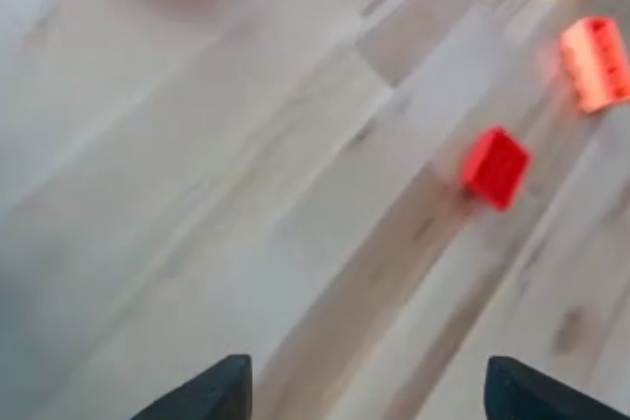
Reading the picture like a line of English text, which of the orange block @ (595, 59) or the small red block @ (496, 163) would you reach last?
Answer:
the orange block
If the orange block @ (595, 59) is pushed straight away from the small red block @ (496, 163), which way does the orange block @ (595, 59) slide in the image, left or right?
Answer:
right
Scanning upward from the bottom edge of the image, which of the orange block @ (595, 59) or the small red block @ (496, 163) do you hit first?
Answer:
the small red block
